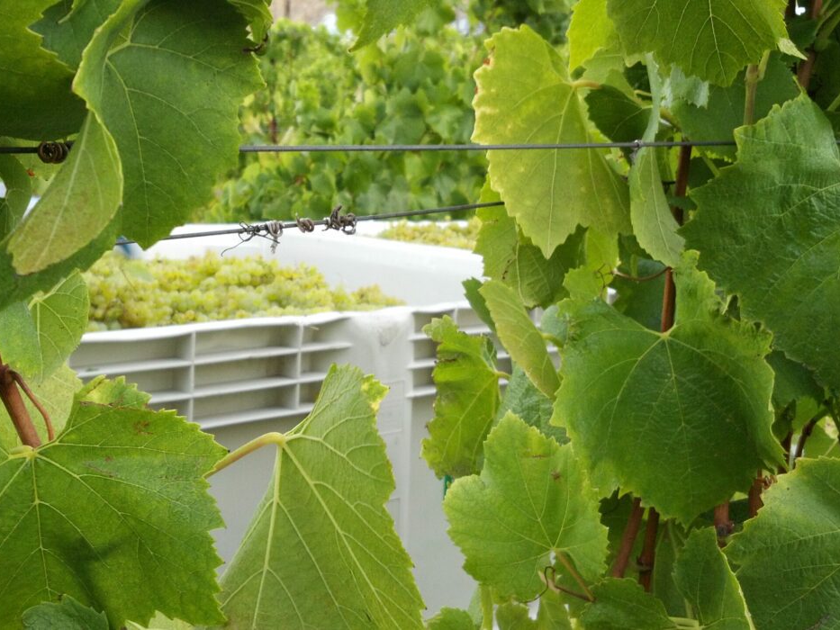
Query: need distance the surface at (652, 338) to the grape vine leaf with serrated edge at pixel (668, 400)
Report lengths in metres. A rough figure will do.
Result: It's about 0.04 m.
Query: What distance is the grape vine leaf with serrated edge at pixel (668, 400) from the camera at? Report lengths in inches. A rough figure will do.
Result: About 38 in.
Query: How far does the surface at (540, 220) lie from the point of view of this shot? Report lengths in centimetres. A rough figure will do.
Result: 102 cm or so.
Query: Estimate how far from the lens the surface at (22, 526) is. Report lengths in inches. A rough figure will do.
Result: About 27 in.
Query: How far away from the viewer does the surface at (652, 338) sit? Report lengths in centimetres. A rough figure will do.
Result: It's roughly 98 cm from the lens.
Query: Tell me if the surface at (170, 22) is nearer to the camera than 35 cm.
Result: no
